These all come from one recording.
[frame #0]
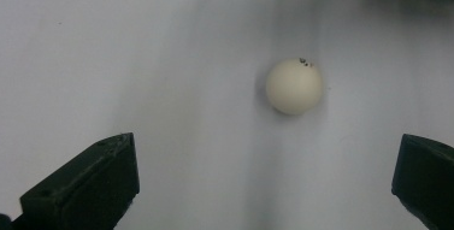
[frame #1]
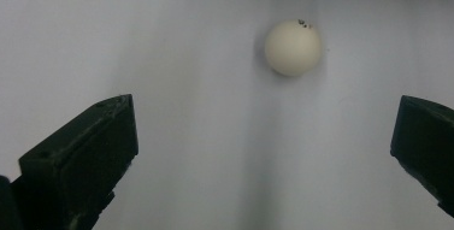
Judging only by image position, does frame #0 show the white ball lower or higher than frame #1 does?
lower
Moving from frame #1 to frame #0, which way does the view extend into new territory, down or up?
up
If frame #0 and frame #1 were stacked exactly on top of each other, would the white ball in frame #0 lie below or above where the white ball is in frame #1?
below
